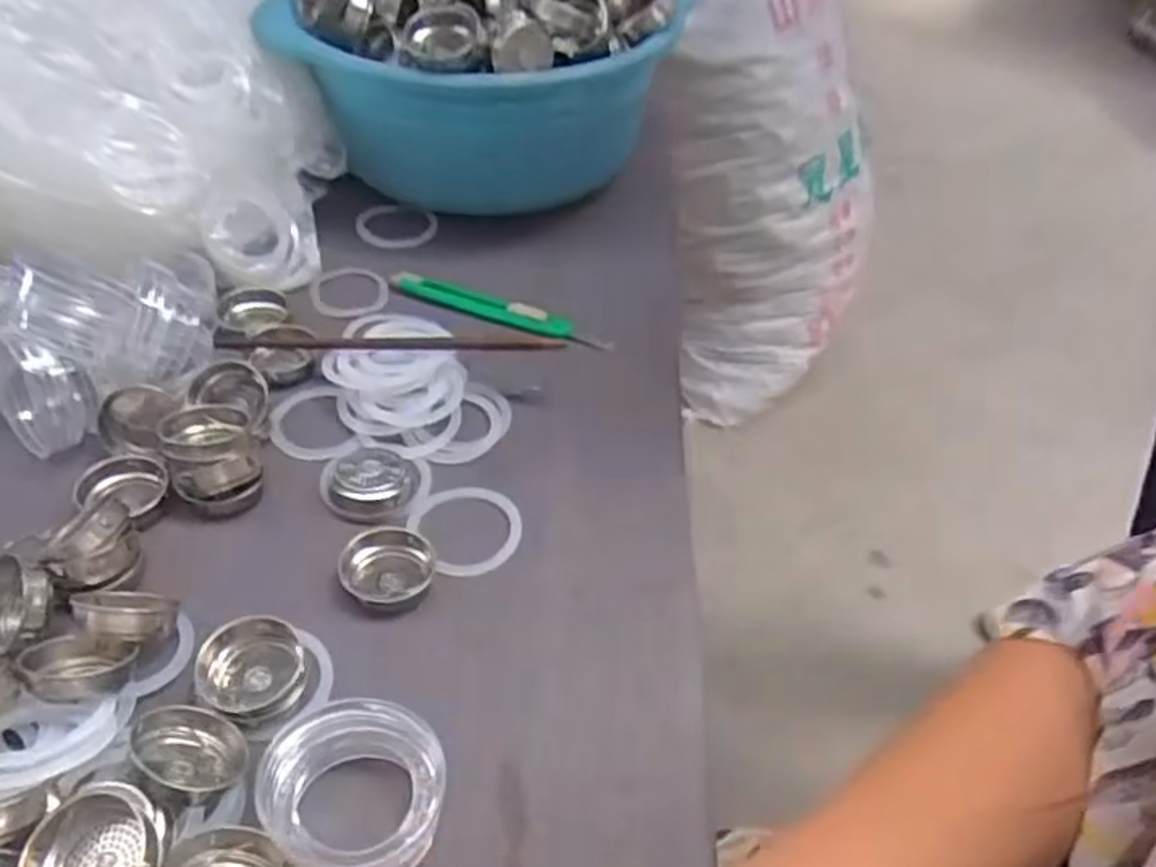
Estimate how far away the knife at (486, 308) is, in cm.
57.7
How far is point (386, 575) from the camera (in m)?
0.42
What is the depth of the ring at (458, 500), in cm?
45.9
